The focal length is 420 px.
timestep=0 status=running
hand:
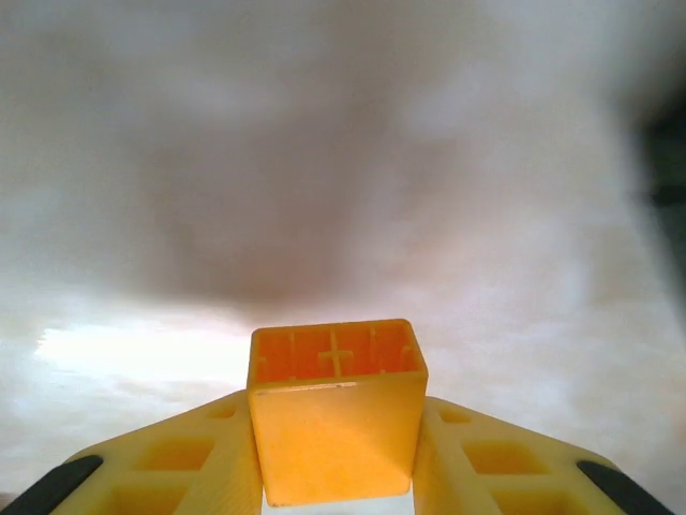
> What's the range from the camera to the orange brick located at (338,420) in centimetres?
7.7 centimeters
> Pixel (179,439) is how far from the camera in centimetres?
7.1 centimeters
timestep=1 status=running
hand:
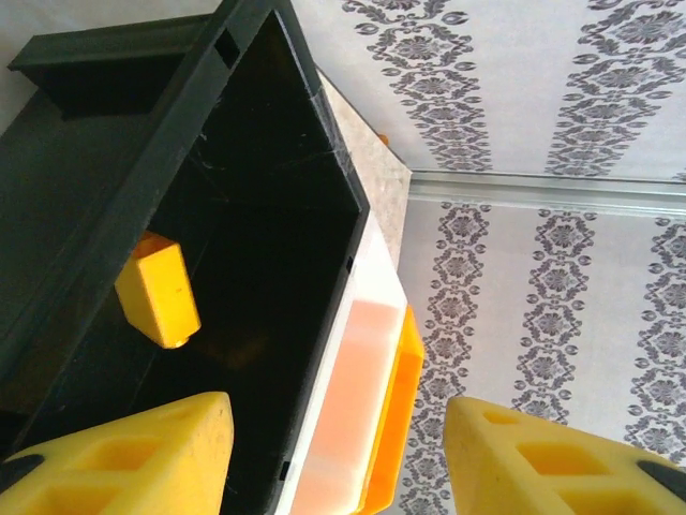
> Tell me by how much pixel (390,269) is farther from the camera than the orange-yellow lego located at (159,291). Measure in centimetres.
10.7 centimeters
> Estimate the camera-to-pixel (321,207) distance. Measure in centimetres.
19.9 centimeters
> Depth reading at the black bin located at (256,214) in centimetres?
20.9 centimeters
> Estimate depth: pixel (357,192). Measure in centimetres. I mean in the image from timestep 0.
10.3 centimeters
